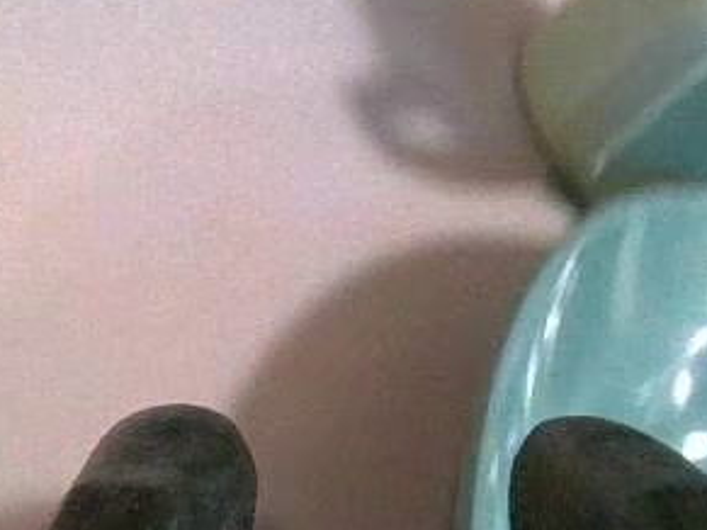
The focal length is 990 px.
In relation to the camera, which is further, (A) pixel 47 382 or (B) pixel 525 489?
(A) pixel 47 382

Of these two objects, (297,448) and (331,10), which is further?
(331,10)

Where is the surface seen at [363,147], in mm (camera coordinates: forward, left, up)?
(185, -1, 21)

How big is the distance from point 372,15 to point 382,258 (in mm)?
60

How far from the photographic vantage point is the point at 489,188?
0.20m

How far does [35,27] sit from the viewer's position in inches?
6.00

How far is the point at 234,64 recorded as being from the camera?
0.18m

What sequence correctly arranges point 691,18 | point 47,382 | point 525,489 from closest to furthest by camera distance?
point 525,489
point 47,382
point 691,18

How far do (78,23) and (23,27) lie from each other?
0.01m

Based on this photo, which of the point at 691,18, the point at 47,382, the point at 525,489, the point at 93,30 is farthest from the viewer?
the point at 691,18

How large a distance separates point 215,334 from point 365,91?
7.0 cm

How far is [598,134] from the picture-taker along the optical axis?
0.21m

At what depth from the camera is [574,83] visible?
216mm

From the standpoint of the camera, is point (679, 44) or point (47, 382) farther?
point (679, 44)

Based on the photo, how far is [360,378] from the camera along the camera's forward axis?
15.6cm

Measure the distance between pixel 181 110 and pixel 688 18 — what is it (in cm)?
10.0

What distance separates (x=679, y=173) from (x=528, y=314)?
0.296 feet

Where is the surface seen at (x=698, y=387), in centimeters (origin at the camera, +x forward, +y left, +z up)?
(19.2, -6.6, -2.4)

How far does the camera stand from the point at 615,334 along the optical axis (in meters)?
0.17

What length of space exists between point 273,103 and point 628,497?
0.376 feet

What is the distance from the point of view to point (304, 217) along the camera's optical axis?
167mm

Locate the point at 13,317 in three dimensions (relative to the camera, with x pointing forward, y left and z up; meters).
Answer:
(0.126, 0.044, -0.007)

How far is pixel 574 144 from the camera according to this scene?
21.8 centimetres
